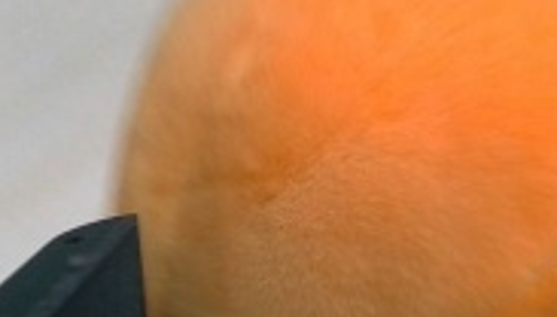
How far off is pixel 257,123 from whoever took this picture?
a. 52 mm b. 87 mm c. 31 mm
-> b
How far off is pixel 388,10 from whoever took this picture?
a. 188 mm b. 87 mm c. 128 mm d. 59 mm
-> b
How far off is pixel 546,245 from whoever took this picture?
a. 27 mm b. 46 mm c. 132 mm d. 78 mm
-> d
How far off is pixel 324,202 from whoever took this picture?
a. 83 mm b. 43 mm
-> a
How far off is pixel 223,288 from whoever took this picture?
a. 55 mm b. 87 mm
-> b
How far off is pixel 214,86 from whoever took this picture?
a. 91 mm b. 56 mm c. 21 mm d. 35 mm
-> a
